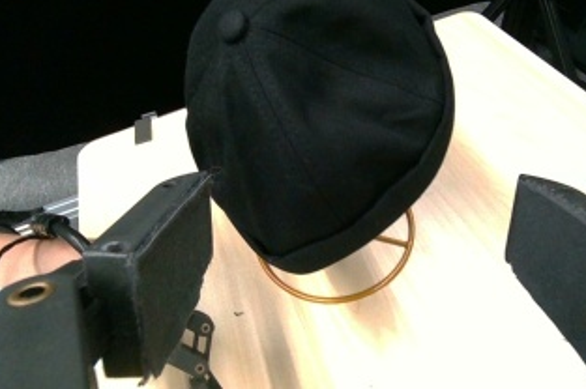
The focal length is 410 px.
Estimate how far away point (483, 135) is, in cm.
45.8
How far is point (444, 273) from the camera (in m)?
0.36
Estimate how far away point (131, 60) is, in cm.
110.3
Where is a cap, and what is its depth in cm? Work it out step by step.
Location: (319, 79)
Endpoints: (211, 2), (412, 203)
Apparent size = √((412 − 211)² + (203 − 2)²) = 284 px
True size ≈ 15.9 cm
Depth = focal length × true size ÷ apparent size = 410 × 15.9 ÷ 284 = 23.0 cm
